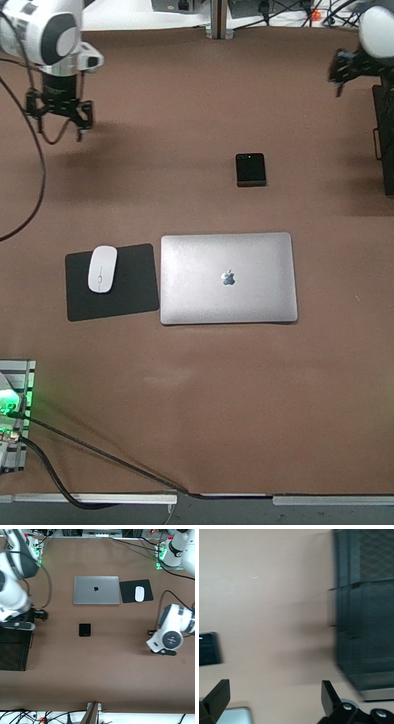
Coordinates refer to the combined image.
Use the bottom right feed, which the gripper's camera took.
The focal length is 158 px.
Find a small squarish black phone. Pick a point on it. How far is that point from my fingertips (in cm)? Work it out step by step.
Where the fingertips would meet: at (277, 684), depth ≈ 16.4 cm
Small squarish black phone: at (203, 649), depth ≈ 39.7 cm
Ahead = object depth - fingertip depth = 39.7 - 16.4 = 23.3 cm
Right of the fingertips ≈ -20.2 cm
Down from the fingertips ≈ -0.3 cm
Total distance = √(ahead² + right² + down²) = √(23.3² + (-20.2)² + (-0.3)²) = 30.8 cm
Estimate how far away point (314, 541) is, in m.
0.36
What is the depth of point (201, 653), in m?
0.40
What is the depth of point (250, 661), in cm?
40.5
